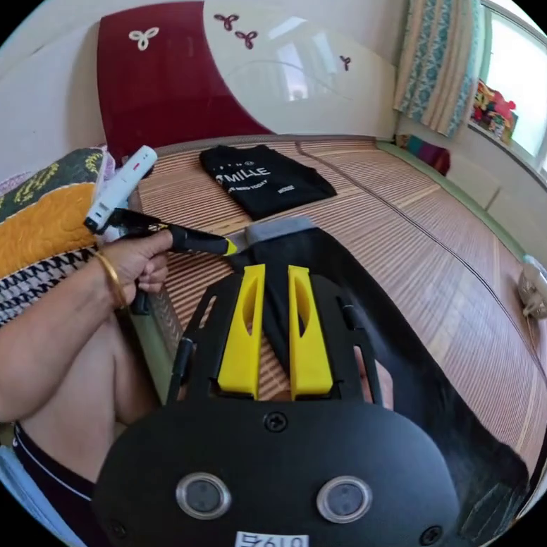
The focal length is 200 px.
### Work out how far point (357, 134) is from the camera's viewpoint.
Options: 2775 mm | 1329 mm
1329 mm

### In this picture, how far from the camera is point (342, 103)?
Options: 4838 mm | 1068 mm | 10297 mm | 2273 mm
1068 mm

### Is point (217, 222) in excess of 400 mm from the lens?
Options: Yes | No
Yes

### Please tell me the depth of point (195, 194) as seen from the camera.
Options: 634 mm | 1139 mm
634 mm

### Who's closer to the camera, point (306, 114) or point (181, 134)?
Options: point (306, 114) | point (181, 134)
point (181, 134)

